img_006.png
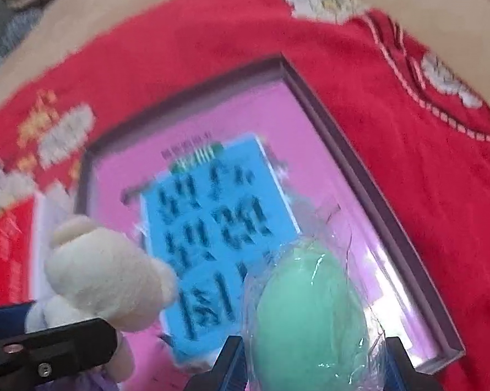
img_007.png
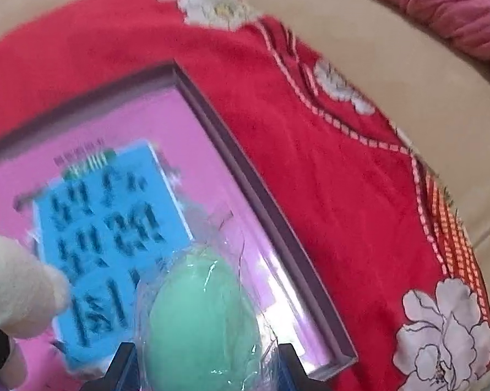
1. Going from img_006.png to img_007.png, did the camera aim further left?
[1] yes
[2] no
2
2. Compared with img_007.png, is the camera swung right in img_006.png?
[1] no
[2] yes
1
